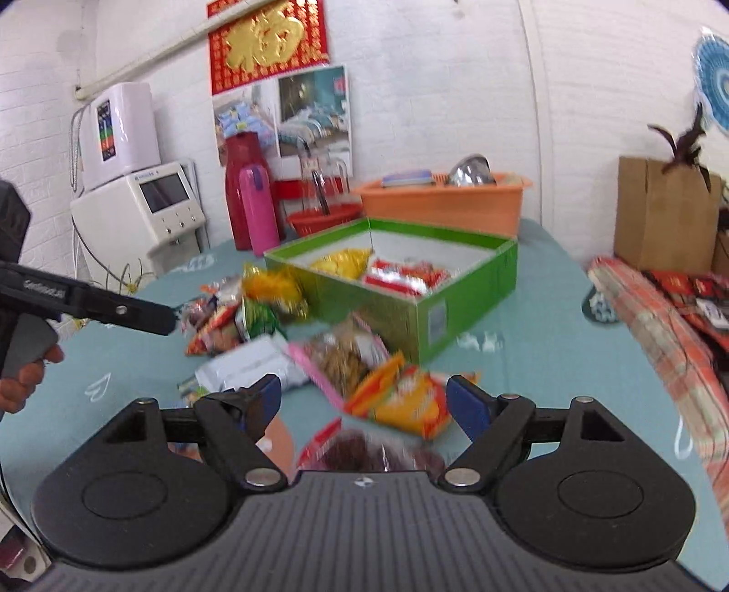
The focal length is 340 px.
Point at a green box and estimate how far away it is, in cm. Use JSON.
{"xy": [418, 327], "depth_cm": 27.9}
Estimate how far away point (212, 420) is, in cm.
7.7
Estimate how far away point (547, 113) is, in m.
0.605
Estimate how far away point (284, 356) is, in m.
0.292
